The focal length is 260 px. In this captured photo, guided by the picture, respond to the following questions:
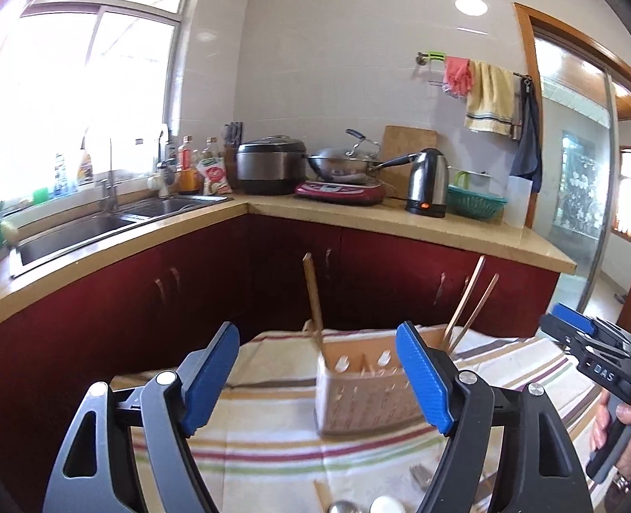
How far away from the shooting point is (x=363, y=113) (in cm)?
115.6

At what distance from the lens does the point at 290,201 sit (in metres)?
0.910

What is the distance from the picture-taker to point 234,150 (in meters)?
1.121

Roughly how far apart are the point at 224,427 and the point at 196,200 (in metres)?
0.867

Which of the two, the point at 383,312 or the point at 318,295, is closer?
the point at 383,312

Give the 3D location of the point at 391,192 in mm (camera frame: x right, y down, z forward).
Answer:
(354, -300, 1146)

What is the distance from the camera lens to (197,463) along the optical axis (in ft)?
0.757

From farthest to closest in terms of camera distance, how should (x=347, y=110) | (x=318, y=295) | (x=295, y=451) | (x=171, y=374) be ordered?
(x=347, y=110) > (x=318, y=295) > (x=295, y=451) > (x=171, y=374)

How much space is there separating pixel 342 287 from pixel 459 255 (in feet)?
1.291

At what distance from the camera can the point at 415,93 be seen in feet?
3.320

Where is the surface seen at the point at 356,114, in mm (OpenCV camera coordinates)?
(209, -731, 1174)

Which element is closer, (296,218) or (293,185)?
(296,218)

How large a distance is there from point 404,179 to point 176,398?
3.992ft

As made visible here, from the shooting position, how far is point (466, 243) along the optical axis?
62.9 cm

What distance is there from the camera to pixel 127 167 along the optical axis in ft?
3.137

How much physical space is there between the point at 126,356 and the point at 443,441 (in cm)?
70.3

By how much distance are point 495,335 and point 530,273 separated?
245 mm

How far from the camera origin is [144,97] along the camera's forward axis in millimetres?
930

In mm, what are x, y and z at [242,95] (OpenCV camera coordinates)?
(-473, -1042, 1390)

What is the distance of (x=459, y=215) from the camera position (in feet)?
2.974

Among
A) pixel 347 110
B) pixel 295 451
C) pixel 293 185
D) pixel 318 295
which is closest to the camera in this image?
pixel 295 451

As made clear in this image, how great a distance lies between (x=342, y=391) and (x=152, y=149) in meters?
1.333
